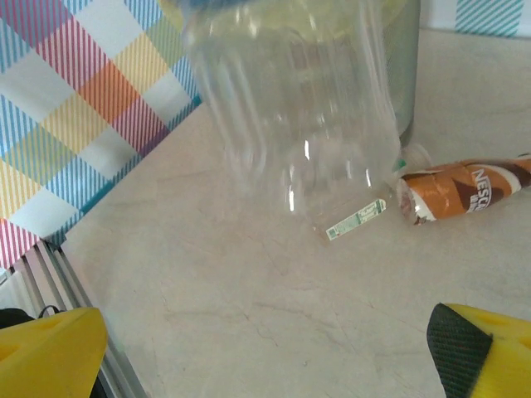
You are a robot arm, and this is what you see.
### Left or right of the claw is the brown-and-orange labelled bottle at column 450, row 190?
For the brown-and-orange labelled bottle at column 450, row 190, it's right.

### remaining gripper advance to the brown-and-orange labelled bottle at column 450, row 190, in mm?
231 mm ahead.

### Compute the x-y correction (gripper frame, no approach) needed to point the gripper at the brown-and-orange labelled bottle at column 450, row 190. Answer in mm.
It's 189 mm to the right and 63 mm down in the gripper's frame.

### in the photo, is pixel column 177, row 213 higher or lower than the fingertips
In the photo, pixel column 177, row 213 appears higher than the fingertips.

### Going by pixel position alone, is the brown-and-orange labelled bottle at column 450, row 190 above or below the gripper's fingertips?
The brown-and-orange labelled bottle at column 450, row 190 appears above the gripper's fingertips in the picture.

